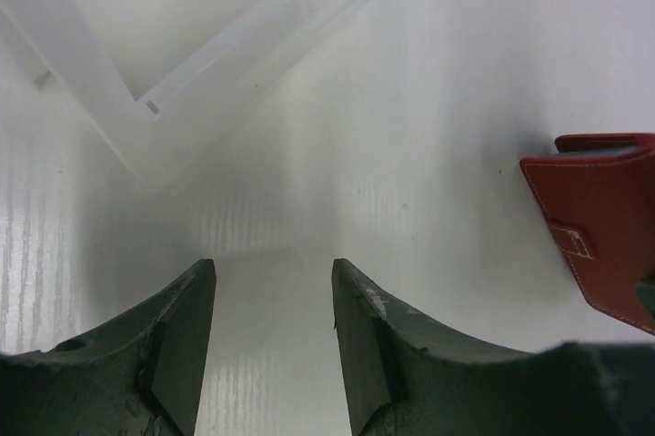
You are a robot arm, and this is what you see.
**Question:** What direction, left or right, puts the gripper in line with the red card holder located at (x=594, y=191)?
**Answer:** It's right for the red card holder.

**Question:** After a 83 millimeters push forward along its pointing axis, is the end effector still shy of the red card holder?
**Answer:** no

